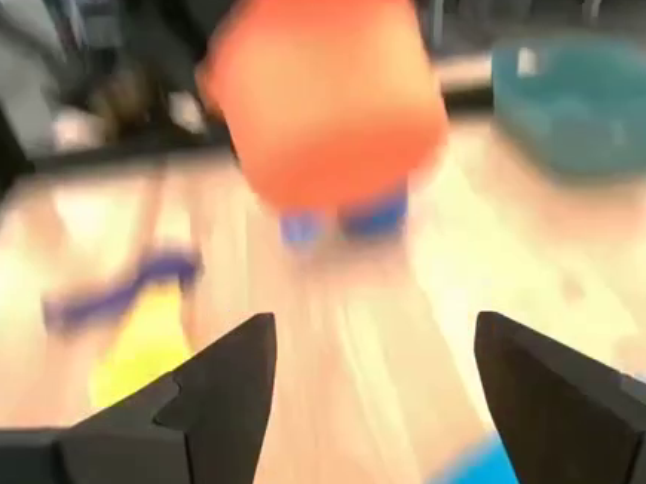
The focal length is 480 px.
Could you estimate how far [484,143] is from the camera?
0.560m

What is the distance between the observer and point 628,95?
527 mm

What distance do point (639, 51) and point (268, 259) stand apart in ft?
10.957

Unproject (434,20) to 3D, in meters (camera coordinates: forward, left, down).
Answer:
(3.204, -0.742, -1.478)

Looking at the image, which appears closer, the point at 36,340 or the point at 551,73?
the point at 36,340

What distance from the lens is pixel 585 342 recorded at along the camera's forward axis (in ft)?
1.082

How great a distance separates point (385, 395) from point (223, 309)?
0.151m

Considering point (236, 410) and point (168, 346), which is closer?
point (236, 410)

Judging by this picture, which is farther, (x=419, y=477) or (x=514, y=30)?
(x=514, y=30)

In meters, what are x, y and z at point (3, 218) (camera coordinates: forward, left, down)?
(0.530, 0.353, -0.025)

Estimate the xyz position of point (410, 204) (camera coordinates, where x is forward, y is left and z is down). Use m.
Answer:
(0.479, -0.087, -0.038)

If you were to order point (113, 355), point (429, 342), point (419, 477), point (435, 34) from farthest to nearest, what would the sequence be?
point (435, 34)
point (429, 342)
point (113, 355)
point (419, 477)

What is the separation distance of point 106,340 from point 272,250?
157 millimetres

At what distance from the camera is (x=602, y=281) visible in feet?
1.225

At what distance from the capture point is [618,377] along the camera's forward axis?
71 millimetres

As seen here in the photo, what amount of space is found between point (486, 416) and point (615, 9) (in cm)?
421.2

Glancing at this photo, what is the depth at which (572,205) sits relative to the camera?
0.451m

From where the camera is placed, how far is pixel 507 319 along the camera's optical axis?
9.9cm

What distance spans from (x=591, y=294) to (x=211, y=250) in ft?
1.060

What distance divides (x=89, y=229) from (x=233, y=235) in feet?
0.516

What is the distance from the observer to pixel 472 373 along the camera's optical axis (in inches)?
12.56

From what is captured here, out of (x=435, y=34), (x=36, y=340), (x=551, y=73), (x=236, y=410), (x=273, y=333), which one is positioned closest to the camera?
(x=236, y=410)

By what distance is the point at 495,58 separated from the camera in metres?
0.570
